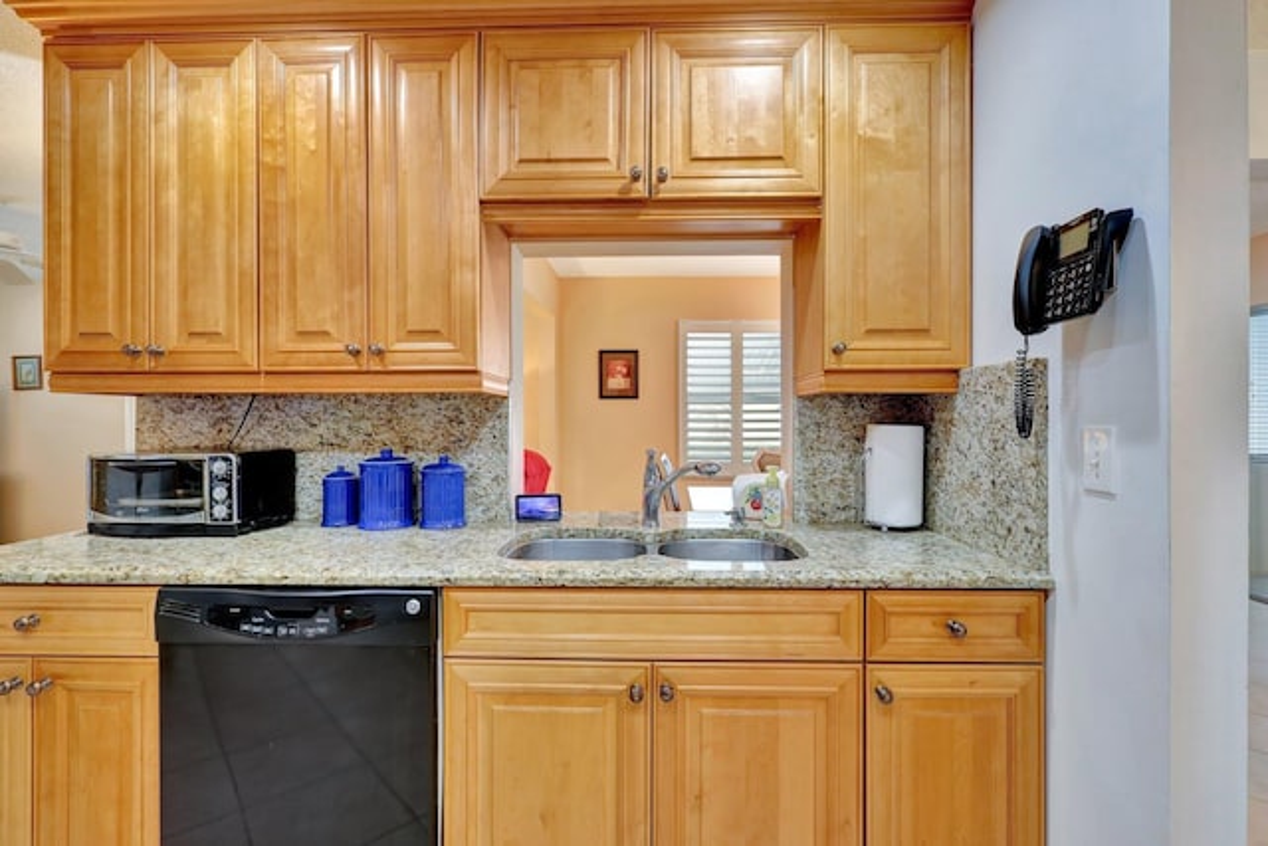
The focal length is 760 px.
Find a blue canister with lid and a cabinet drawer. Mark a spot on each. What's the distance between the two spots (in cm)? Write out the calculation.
Blue canister with lid: at (387, 492), depth ≈ 206.2 cm
Cabinet drawer: at (650, 625), depth ≈ 161.2 cm
Gap in the image plane ≈ 74.3 cm
Depth gap = 206.2 - 161.2 = 45.0 cm
Straight-line distance = sqrt(gap in the image plane^2 + depth gap^2) = sqrt(74.3^2 + 45.0^2) = 86.9 cm
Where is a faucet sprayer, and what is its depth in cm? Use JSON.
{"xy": [660, 486], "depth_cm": 209.9}
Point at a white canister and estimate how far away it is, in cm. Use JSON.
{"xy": [894, 476], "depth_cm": 201.9}
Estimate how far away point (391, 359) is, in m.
1.905
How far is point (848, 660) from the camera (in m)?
1.593
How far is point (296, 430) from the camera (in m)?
2.224
